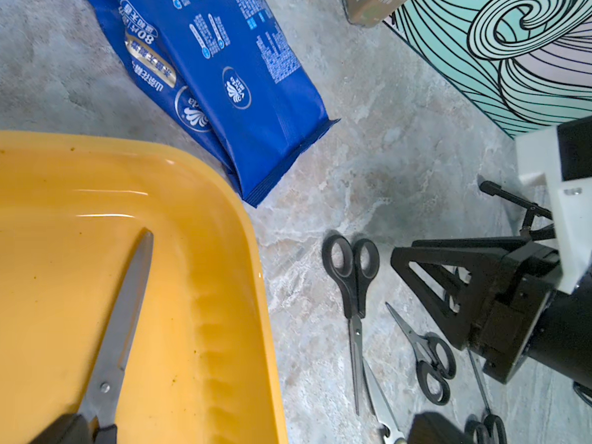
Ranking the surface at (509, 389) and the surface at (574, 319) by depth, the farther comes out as the surface at (509, 389).
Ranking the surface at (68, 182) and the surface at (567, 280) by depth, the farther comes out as the surface at (567, 280).
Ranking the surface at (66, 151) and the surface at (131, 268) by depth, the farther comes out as the surface at (131, 268).
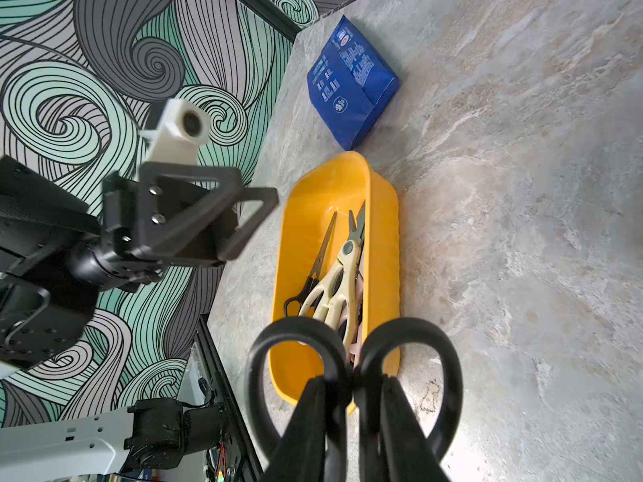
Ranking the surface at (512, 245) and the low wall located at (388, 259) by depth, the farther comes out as the low wall located at (388, 259).
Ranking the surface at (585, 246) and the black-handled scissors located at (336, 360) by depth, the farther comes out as the surface at (585, 246).
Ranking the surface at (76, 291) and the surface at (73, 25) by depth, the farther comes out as the surface at (73, 25).
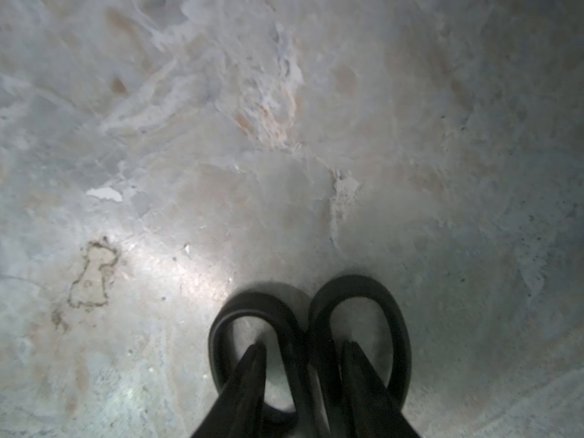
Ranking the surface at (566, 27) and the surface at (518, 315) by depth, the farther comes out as the surface at (518, 315).
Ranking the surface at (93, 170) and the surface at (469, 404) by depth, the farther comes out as the surface at (469, 404).
